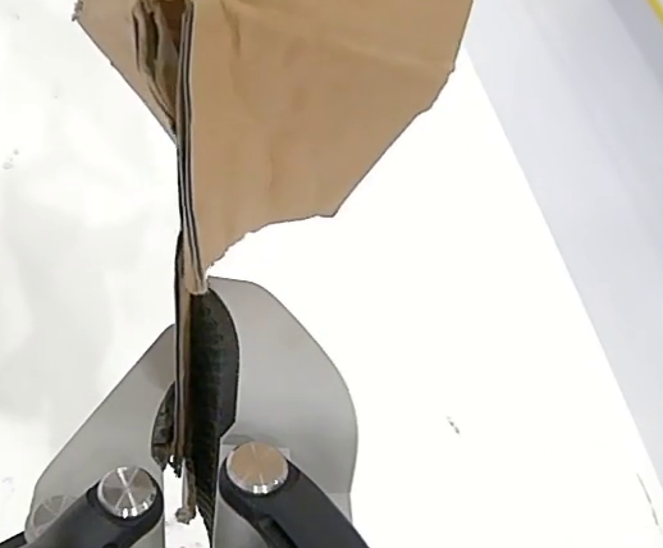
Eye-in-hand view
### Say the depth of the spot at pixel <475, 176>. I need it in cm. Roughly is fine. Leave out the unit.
45

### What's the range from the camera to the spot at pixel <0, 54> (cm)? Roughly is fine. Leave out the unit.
29

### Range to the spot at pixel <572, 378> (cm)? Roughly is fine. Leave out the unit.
41

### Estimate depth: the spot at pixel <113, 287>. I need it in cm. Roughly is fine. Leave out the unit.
27

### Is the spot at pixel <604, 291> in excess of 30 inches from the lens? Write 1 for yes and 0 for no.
1

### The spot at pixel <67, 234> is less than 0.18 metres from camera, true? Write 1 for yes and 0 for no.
0

